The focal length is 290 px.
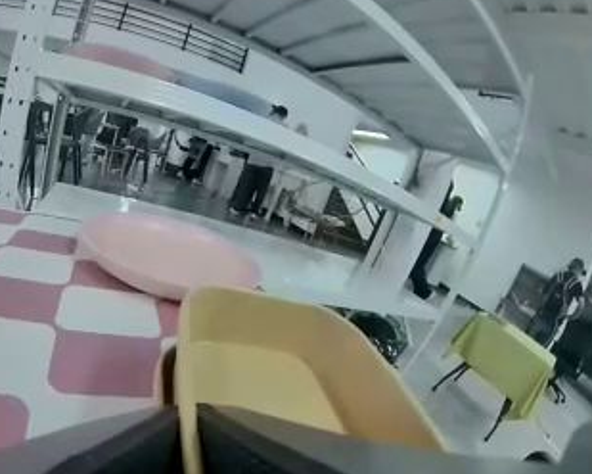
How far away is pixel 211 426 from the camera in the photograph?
0.273 ft

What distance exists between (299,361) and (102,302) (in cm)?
18.3

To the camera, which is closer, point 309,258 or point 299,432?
point 299,432

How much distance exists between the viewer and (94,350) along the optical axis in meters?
0.162

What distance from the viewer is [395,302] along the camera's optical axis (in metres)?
1.443

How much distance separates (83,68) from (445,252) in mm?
5983

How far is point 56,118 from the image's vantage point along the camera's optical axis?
755mm

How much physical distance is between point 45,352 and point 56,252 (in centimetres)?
17.5

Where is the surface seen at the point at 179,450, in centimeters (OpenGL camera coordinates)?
(-3.6, -7.7, -8.2)

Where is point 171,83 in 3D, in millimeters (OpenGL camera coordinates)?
(-216, 302, -491)

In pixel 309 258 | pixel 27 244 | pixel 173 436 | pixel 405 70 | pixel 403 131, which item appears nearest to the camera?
pixel 173 436

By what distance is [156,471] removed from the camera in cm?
6.7

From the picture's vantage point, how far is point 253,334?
170 mm

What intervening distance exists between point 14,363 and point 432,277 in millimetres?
6092

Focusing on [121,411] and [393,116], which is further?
[393,116]

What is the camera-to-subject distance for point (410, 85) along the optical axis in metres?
1.095

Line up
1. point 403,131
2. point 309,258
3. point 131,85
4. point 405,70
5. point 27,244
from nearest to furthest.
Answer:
1. point 27,244
2. point 131,85
3. point 405,70
4. point 309,258
5. point 403,131

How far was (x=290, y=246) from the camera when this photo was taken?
147.3 cm

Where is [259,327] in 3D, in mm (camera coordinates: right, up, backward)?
(-20, -54, -170)

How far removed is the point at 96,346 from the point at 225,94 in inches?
23.02

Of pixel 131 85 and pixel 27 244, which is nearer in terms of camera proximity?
pixel 27 244

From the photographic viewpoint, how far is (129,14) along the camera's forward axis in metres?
4.251

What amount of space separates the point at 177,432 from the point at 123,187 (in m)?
3.571
